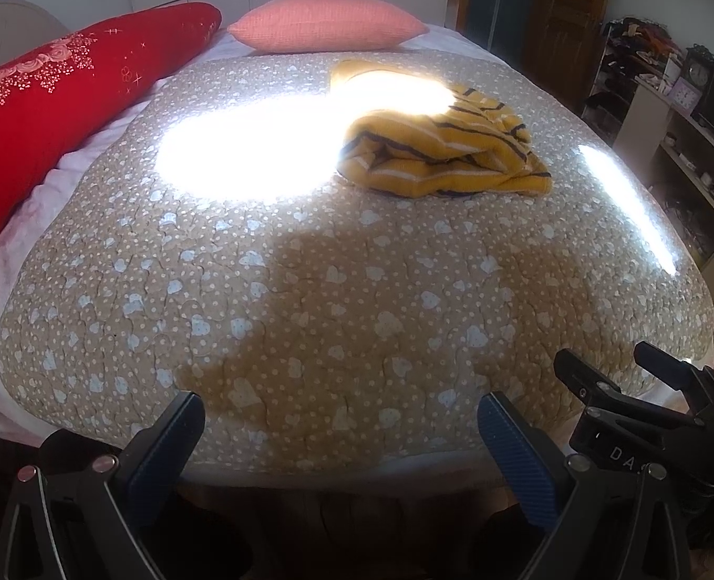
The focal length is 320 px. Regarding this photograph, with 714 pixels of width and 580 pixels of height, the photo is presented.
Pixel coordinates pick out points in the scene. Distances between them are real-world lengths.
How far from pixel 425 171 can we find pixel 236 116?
0.906 ft

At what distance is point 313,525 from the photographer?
487 millimetres

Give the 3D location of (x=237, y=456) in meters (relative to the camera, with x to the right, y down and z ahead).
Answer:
(-0.069, 0.097, 0.161)

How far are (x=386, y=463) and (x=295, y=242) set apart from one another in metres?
0.163

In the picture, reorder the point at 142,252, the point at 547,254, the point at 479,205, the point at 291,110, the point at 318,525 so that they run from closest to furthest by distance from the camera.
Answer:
the point at 142,252, the point at 547,254, the point at 479,205, the point at 291,110, the point at 318,525

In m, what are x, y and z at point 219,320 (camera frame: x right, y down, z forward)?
(-0.085, 0.018, 0.187)

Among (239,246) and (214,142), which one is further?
(214,142)

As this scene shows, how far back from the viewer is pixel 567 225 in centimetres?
26.8

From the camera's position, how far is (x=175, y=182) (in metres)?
0.276

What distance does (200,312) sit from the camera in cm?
18.8

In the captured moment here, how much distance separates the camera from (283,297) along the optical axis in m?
0.203

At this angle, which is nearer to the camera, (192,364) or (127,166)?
(192,364)

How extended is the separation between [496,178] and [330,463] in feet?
0.871

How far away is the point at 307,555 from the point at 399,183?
62.9 centimetres

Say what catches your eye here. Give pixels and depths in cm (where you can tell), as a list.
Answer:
- pink cushion (328,21): 49.3 cm
- long red pillow (29,121)

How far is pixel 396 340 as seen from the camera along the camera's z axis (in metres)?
0.192

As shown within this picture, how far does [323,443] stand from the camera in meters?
0.171

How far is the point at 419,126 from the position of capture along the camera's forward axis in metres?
0.226
